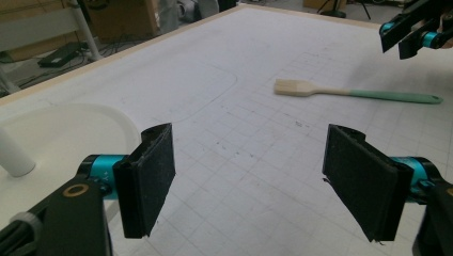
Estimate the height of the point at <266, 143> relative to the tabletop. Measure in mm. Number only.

0

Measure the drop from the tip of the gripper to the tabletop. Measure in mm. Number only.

94

